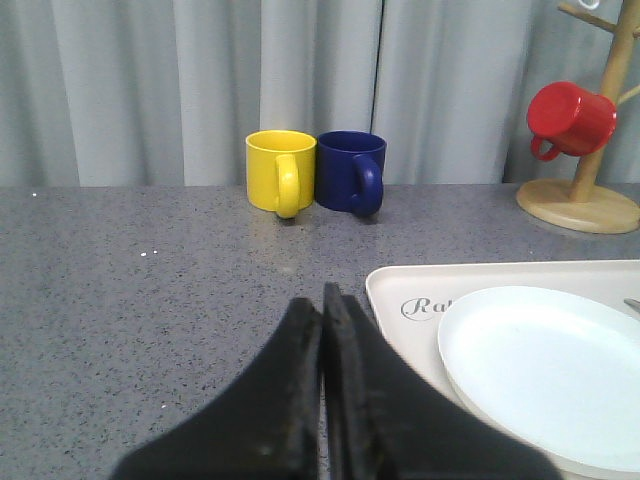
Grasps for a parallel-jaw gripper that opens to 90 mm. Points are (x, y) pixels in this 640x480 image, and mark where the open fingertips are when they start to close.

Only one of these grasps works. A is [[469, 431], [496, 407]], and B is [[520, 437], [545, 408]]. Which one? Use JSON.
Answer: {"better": "A", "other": "slips"}

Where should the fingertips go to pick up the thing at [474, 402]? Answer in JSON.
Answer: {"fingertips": [[468, 427], [492, 406]]}

